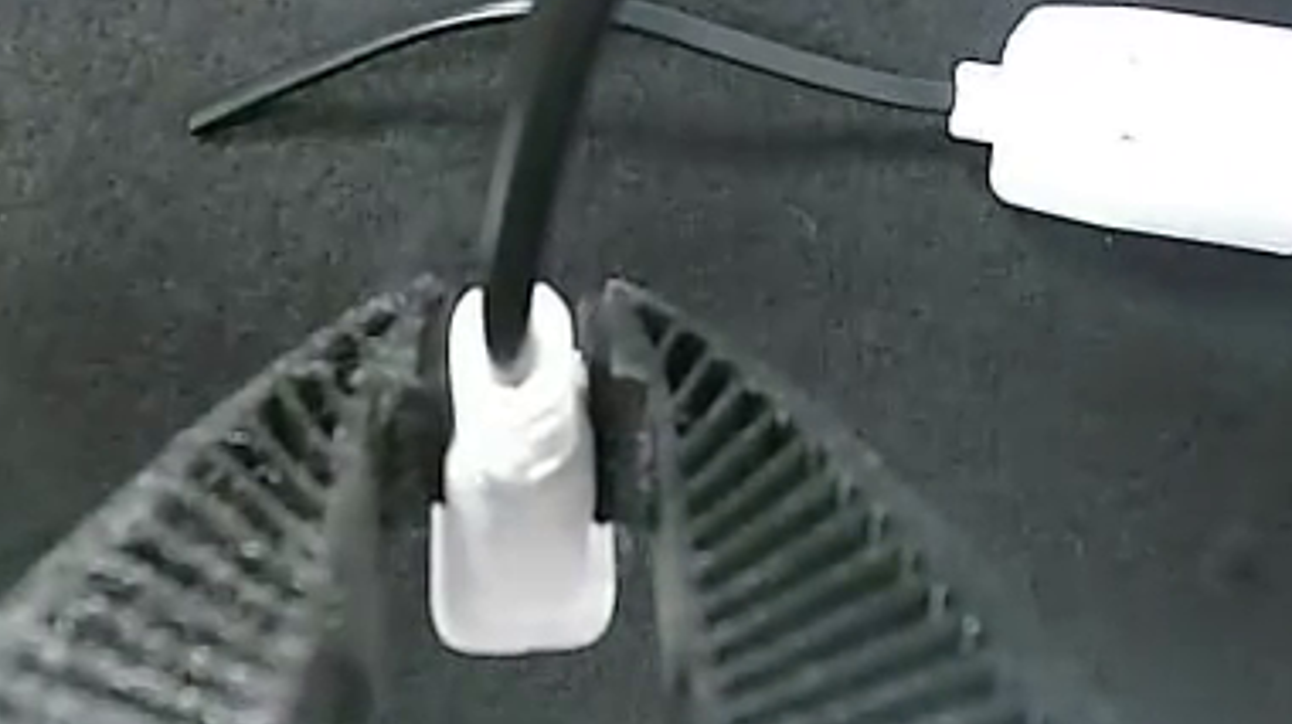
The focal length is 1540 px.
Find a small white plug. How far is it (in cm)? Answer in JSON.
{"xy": [525, 528], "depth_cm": 12.5}
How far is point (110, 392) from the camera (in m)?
0.240
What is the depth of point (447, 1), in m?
0.256
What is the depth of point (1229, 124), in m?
0.213
